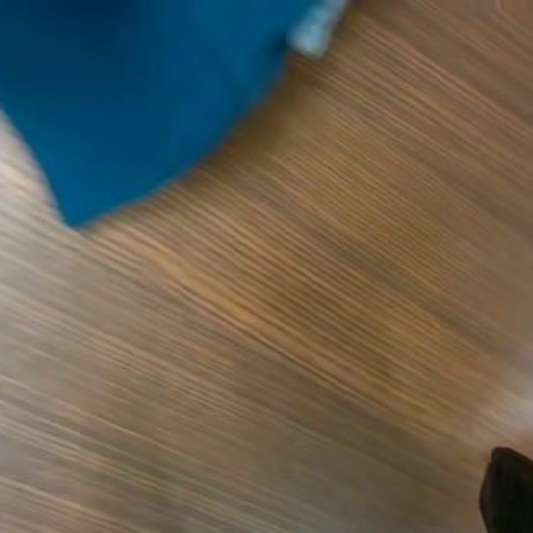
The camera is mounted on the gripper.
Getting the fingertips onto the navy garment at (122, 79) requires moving 3 cm to the left, 6 cm up and 8 cm forward.
